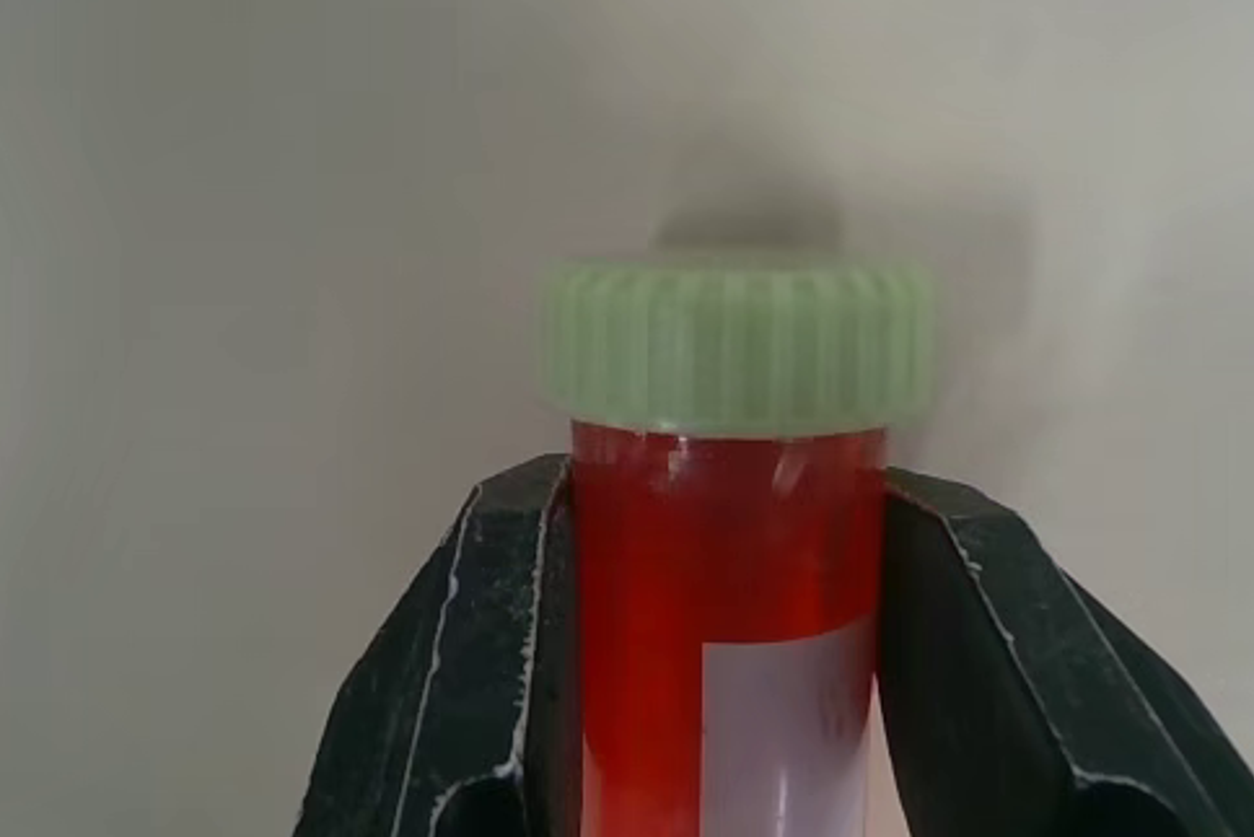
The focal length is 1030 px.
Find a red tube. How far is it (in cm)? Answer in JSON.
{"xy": [726, 550], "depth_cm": 8.1}
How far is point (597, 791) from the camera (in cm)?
9.1
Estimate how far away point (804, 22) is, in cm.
10.4
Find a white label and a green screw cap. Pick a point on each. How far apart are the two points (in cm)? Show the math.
White label: pixel (783, 755), depth ≈ 8.5 cm
Green screw cap: pixel (742, 343), depth ≈ 7.6 cm
Difference in the image plane ≈ 3.4 cm
Depth difference = 8.5 − 7.6 = 0.9 cm
Straight-line distance = √(difference in the image plane² + depth difference²) = √(3.4² + 0.9²) = 3.5 cm
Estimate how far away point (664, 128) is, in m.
0.109
